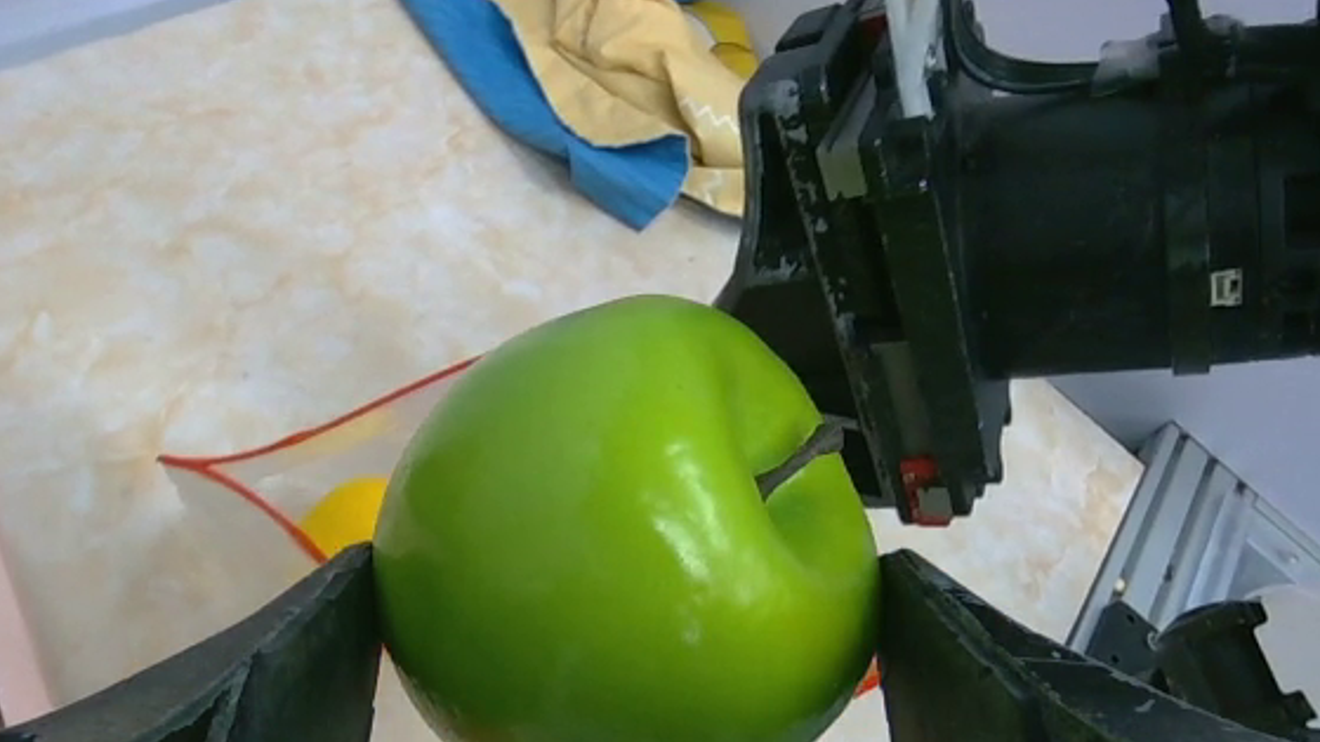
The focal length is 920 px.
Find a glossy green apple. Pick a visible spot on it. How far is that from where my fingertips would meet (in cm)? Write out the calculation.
Where the fingertips would meet: pixel (635, 574), depth ≈ 14.9 cm
Glossy green apple: pixel (630, 550), depth ≈ 10.9 cm
Forward = object depth − fingertip depth = 10.9 − 14.9 = -4.0 cm
Right of the fingertips ≈ -0.1 cm
Down from the fingertips ≈ -0.8 cm
Straight-line distance = √(forward² + right² + down²) = √((-4.0)² + (-0.1)² + (-0.8)²) = 4.1 cm
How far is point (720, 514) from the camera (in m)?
0.111
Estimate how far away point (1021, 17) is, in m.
0.654
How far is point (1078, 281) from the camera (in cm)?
16.1
